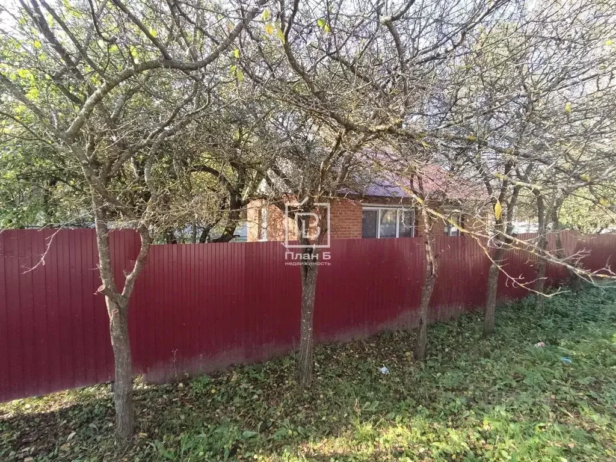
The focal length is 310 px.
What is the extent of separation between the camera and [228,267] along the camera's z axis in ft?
14.8

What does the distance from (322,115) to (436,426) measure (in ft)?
11.1

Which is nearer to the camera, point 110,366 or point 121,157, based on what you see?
point 121,157

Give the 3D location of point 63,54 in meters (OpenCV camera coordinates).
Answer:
(-2.01, -1.45, 2.56)

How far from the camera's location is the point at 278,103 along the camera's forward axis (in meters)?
3.96

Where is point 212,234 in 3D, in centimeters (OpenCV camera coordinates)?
(-226, 8, 740)

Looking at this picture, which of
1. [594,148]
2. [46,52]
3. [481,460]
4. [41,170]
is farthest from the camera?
[41,170]

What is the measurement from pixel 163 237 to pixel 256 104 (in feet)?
11.1

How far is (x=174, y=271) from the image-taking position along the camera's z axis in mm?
4125

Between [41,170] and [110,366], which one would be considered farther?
[41,170]

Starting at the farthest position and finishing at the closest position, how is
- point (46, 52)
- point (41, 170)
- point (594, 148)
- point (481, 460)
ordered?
point (41, 170) > point (594, 148) > point (46, 52) > point (481, 460)

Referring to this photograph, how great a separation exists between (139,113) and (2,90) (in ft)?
4.09

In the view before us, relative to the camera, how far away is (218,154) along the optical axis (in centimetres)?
468

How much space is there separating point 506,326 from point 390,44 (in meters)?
5.70

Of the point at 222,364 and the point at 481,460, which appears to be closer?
the point at 481,460

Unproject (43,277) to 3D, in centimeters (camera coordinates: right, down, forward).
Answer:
(-290, 51, 341)

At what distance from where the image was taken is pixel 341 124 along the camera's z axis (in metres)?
3.25

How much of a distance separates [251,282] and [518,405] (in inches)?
140

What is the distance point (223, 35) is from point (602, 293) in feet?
35.6

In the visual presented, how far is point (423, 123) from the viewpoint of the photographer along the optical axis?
4.08 meters

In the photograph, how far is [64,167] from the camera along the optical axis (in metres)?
4.25

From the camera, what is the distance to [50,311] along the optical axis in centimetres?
347

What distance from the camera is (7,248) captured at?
3256 millimetres
